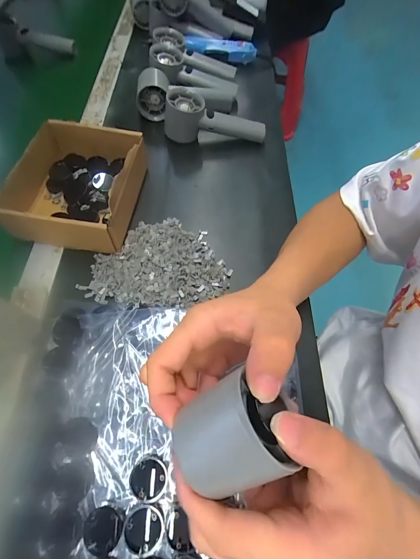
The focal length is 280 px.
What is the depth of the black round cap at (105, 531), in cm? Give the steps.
Edge pixels: (105, 505), (104, 557)
Actual size ≈ 4.1 cm
Size in pixels = √((105 - 104)² + (557 - 505)²) = 52 px
Depth = focal length · actual size / size in pixels = 280 · 4.1 / 52 = 22.1 cm
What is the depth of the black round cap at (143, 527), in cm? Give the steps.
Edge pixels: (143, 505), (143, 556)
Actual size ≈ 4.0 cm
Size in pixels = 556 - 505 = 51 px
Depth = focal length · actual size / size in pixels = 280 · 4.0 / 51 = 22.0 cm
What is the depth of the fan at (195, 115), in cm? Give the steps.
Edge pixels: (164, 124), (264, 124)
Actual size ≈ 15.9 cm
Size in pixels = 264 - 164 = 100 px
Depth = focal length · actual size / size in pixels = 280 · 15.9 / 100 = 44.5 cm
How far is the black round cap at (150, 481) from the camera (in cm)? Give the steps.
Edge pixels: (148, 456), (148, 501)
Actual size ≈ 3.8 cm
Size in pixels = 501 - 456 = 45 px
Depth = focal length · actual size / size in pixels = 280 · 3.8 / 45 = 23.6 cm
